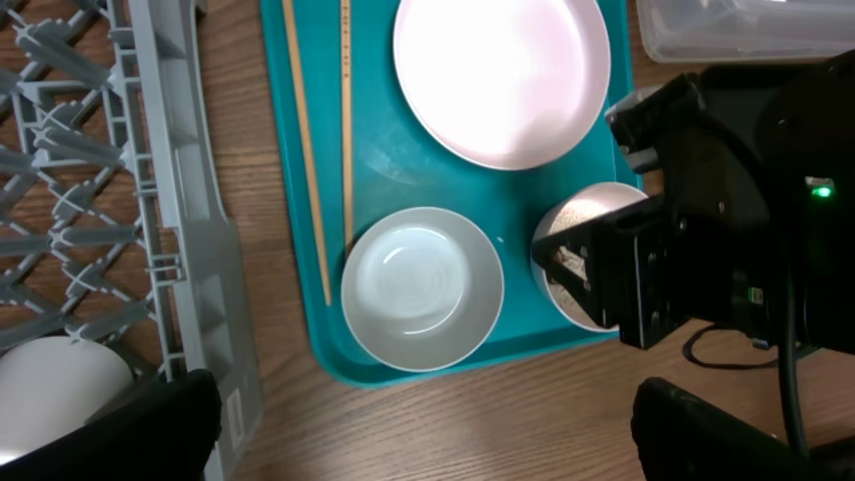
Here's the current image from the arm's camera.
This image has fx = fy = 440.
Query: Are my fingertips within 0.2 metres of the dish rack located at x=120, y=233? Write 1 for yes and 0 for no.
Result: 0
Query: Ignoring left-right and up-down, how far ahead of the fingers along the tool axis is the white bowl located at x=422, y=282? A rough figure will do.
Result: 0.24 metres
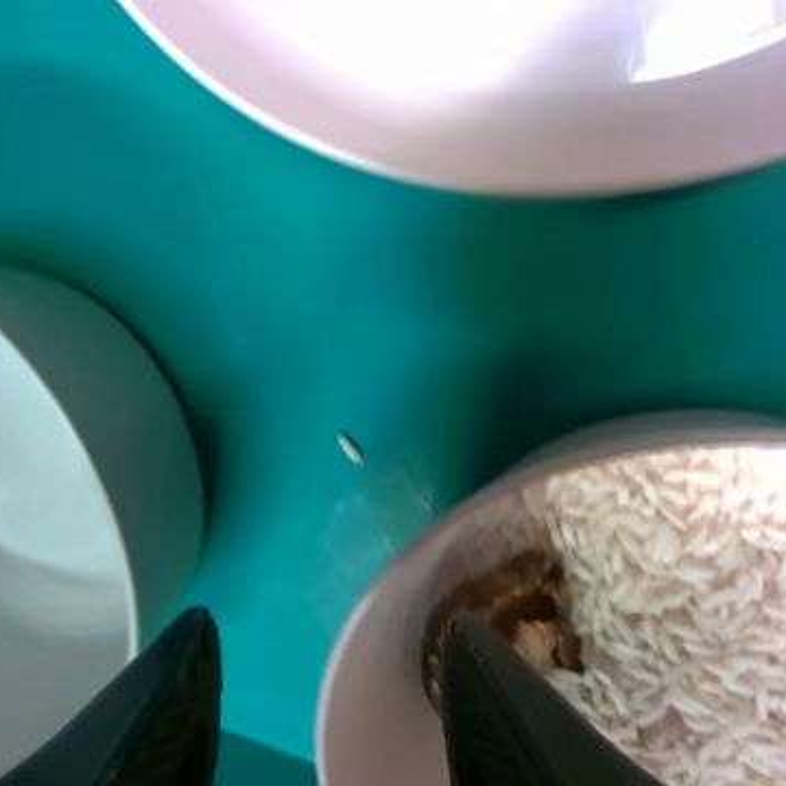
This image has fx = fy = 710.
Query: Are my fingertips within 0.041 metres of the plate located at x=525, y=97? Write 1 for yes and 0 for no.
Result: 0
